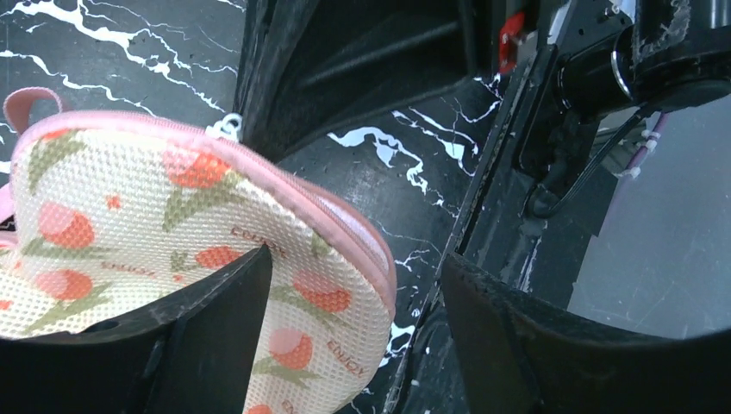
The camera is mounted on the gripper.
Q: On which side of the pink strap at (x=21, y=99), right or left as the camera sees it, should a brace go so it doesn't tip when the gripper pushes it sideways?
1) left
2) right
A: 1
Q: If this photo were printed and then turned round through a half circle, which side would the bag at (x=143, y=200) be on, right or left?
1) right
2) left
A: 1
